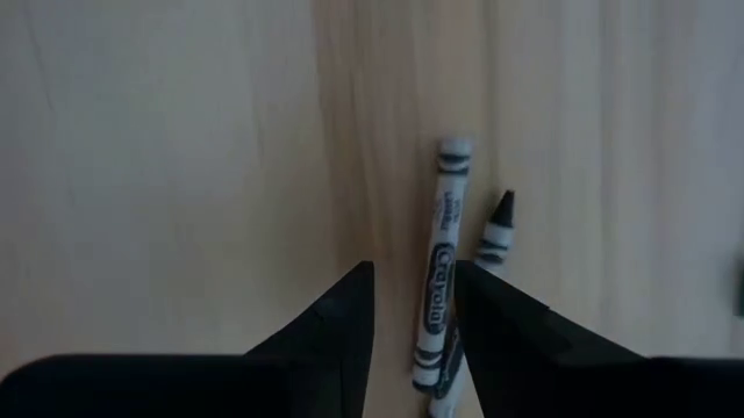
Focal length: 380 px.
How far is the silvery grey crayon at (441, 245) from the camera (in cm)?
12.2
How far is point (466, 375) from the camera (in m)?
0.128
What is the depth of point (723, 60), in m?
0.123
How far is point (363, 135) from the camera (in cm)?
11.0
